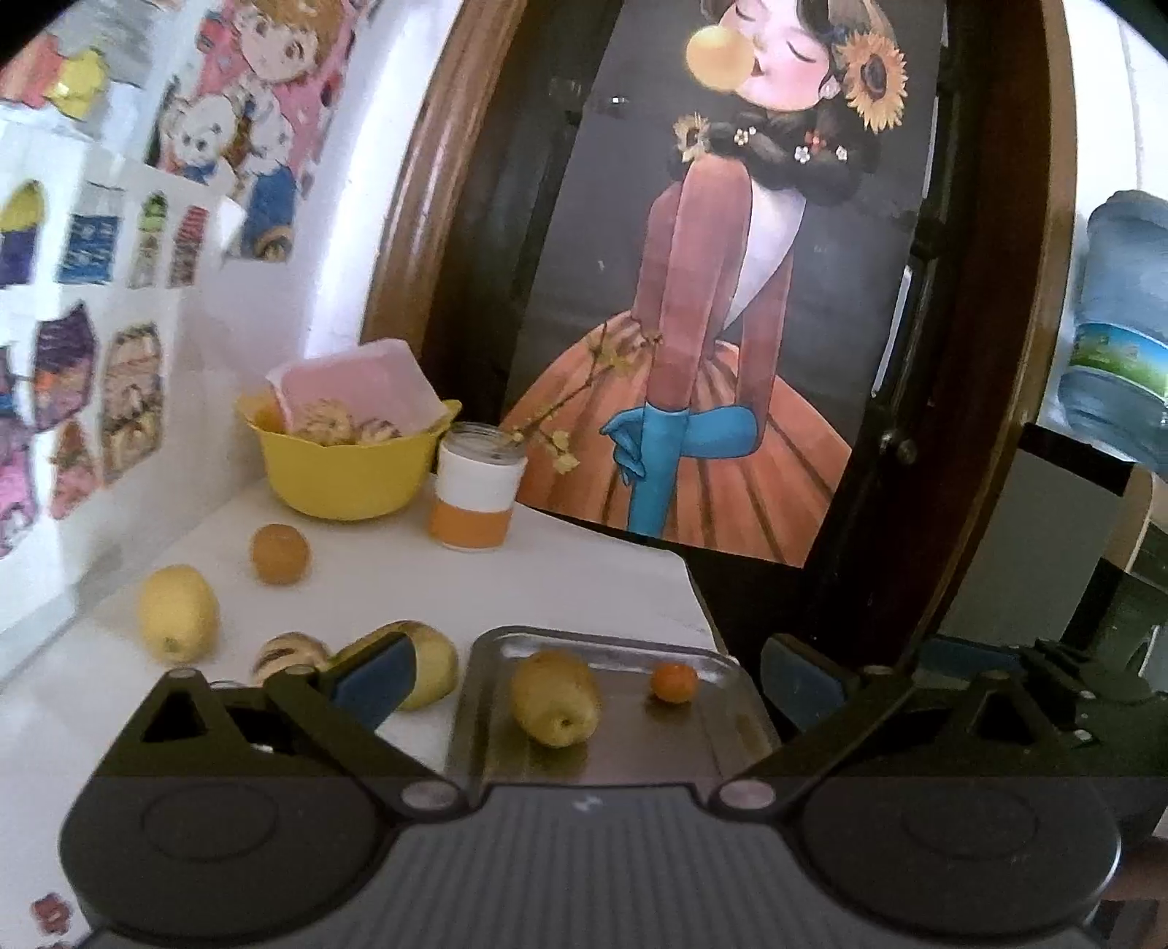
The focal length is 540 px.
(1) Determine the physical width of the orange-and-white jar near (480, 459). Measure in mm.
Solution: about 73 mm
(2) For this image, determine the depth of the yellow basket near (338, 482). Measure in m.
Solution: about 0.429 m
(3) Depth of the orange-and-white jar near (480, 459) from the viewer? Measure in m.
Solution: about 0.466 m
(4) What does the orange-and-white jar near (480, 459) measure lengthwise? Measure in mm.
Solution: about 117 mm
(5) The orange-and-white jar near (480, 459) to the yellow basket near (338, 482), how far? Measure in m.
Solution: about 0.127 m
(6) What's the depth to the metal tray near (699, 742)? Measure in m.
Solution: about 0.325 m
